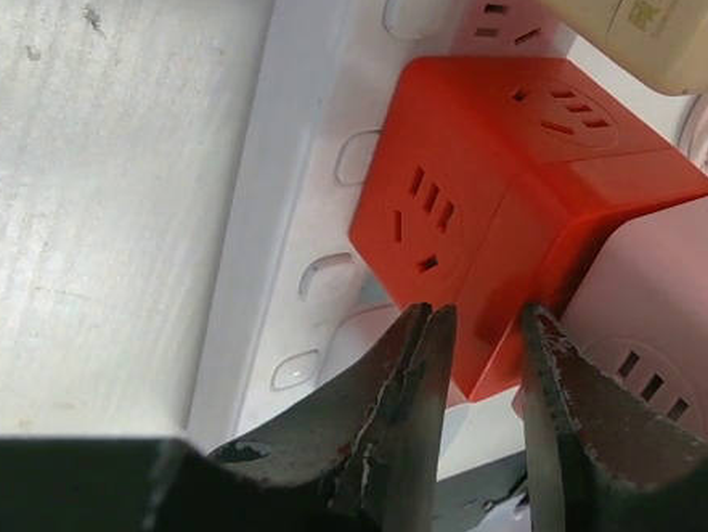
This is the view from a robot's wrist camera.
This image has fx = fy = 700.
[request] Does the spot at x=156, y=156 fall at a range of less than 14 cm from the camera? Yes or no?
[reply] No.
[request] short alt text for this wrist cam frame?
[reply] Gripper jaws near a red plug adapter on a power strip
[request] Find the distance between the socket strip at x=342, y=81 and the spot at x=156, y=156.
[reply] 5.9 cm.
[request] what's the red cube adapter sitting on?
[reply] The red cube adapter is on the white power strip.
[request] The spot at x=559, y=227 — depth?
[reply] 13.4 cm.
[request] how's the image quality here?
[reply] Evenly lit but a bit soft
[request] Between the socket strip at x=342, y=81 and the spot at x=175, y=423, which is nearer the lens?
[reply] The socket strip at x=342, y=81.
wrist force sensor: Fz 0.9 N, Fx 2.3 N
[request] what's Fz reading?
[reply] Fz is reading 0.9 N.
